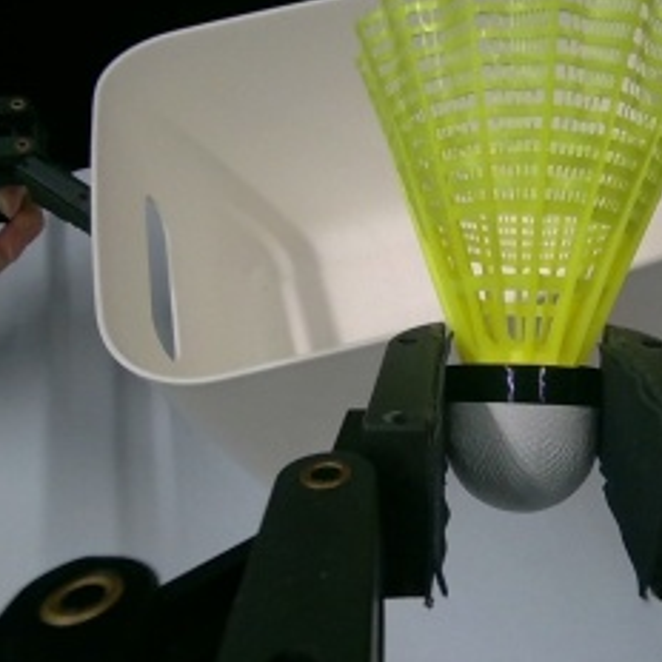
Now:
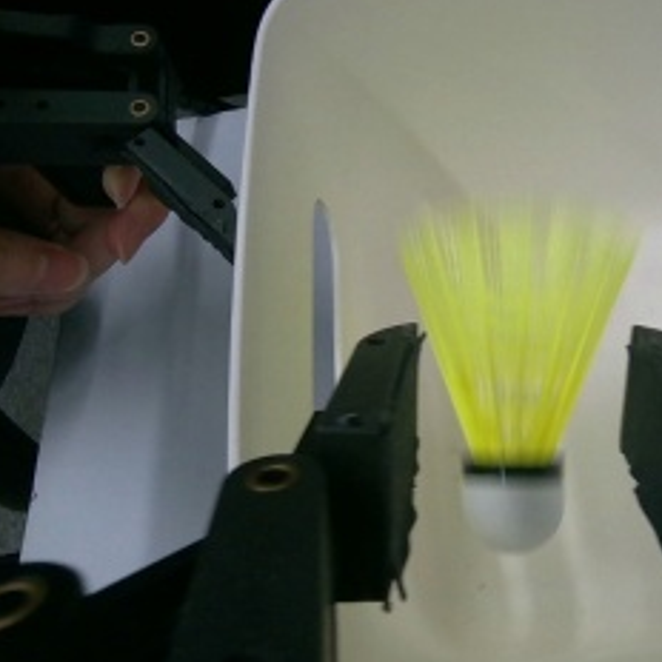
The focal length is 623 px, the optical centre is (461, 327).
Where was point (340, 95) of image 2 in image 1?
[160, 132]
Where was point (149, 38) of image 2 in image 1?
[24, 103]
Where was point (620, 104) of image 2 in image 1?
[360, 129]
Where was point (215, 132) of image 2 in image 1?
hidden
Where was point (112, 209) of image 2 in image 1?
[2, 222]
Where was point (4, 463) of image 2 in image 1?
out of view
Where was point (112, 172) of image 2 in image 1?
[2, 193]
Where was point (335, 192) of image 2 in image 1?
[162, 194]
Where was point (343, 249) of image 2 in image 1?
[172, 231]
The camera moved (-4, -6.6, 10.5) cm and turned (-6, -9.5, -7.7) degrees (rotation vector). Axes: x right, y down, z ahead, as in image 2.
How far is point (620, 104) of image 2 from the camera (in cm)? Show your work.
Match in image 1: (360, 129)
Lens distortion: small
Corrected for the turn = (360, 129) rotated by (6, 9.5, 7.7) degrees = (495, 52)
Shift in x = 495 - 620 = -125 px
Pixels from centre = 495 - 461 = 34 px
Depth = (focal length * move right - pixels from centre * move ahead) / shift = (623 * (-4) - 34 * 10.5) / (-125) = (-2492 - 357) / (-125) = -2849 / (-125) = 22.8 cm
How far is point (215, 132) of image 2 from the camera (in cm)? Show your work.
Match in image 1: hidden, so can't triangulate
Estimated depth: about 33.8 cm
